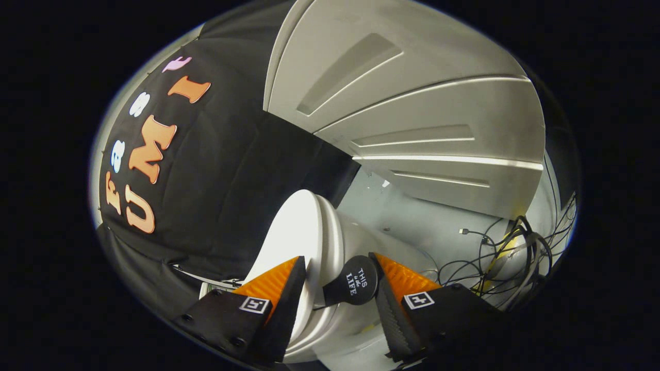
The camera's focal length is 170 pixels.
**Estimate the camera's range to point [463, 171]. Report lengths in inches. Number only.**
7.5

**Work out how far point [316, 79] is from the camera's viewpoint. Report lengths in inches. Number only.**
6.4

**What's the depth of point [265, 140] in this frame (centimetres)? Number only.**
86.7

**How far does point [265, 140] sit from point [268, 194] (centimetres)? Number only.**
38.5

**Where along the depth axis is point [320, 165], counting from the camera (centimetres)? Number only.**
111.4

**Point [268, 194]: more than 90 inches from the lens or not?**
No.

